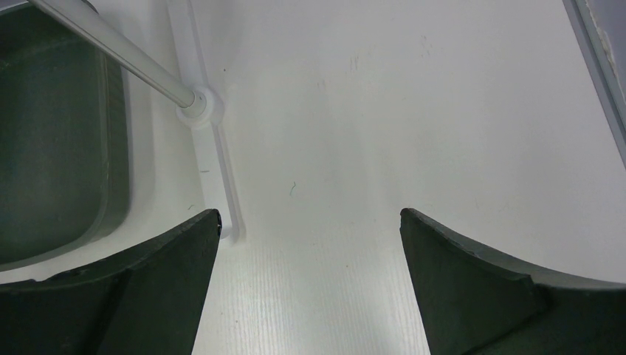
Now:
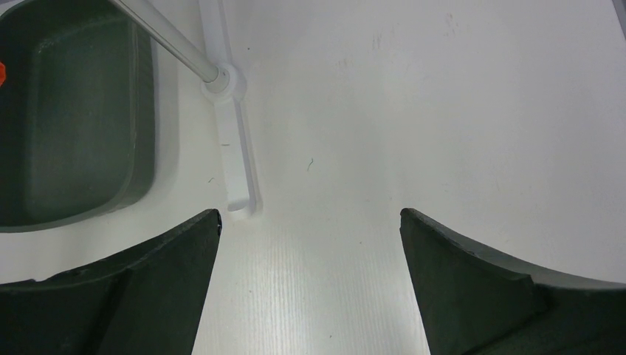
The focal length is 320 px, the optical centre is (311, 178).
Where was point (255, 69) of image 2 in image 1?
[232, 91]
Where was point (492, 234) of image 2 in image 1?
hidden
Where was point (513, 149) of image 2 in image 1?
[490, 167]
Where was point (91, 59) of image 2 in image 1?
[56, 82]
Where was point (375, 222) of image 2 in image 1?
[360, 244]
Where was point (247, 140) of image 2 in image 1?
[227, 165]
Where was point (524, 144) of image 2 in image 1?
[500, 162]
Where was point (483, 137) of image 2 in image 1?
[461, 156]
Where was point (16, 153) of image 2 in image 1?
out of view
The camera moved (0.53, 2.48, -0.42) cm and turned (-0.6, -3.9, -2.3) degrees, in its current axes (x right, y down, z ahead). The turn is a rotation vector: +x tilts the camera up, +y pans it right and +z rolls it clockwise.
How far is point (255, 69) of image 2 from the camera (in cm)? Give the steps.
In image 1: (232, 91)
Lens distortion: small
With the camera's turn undone = (232, 91) rotated by (0.6, 3.9, 2.3) degrees = (258, 86)
Shift in y = 86 − 69 = 17 px
Pixels from centre = 86 − 178 = -92 px
Depth = (focal length × move down − pixels from centre × move ahead) ÷ shift = (320 × 2.48 − (-92) × (-0.42)) ÷ 17 = (793.6 − 38.64) ÷ 17 = 754.96 ÷ 17 = 44.4 cm
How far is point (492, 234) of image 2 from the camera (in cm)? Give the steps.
In image 1: hidden, so can't triangulate
Depth ≈ 34.1 cm
